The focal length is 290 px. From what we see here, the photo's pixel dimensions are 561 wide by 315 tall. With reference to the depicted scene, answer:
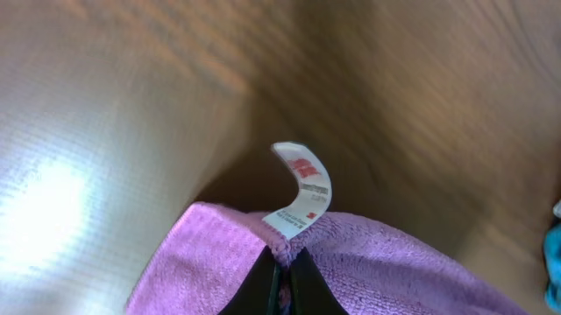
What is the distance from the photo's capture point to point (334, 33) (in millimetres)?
235

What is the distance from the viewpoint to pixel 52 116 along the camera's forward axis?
179 mm

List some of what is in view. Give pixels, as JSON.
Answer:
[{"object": "small white care label", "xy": [305, 189]}]

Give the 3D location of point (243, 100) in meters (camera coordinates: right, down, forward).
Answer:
(-0.030, -0.044, 0.219)

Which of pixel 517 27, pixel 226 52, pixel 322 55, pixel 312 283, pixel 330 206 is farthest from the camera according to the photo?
pixel 517 27

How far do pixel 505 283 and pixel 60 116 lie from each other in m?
0.531

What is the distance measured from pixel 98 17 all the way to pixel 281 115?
0.455 ft

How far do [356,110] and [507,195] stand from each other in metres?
0.253

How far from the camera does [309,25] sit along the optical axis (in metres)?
0.226

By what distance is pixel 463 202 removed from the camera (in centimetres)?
32.6

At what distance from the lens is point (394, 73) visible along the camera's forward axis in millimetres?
262

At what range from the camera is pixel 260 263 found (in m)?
0.077

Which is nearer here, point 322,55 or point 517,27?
point 322,55

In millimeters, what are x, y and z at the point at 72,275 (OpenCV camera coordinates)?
(-149, 83, 200)

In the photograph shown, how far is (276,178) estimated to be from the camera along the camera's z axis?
0.240 meters

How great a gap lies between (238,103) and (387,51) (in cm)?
14.3

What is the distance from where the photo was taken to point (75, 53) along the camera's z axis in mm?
178

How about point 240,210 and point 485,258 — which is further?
point 485,258
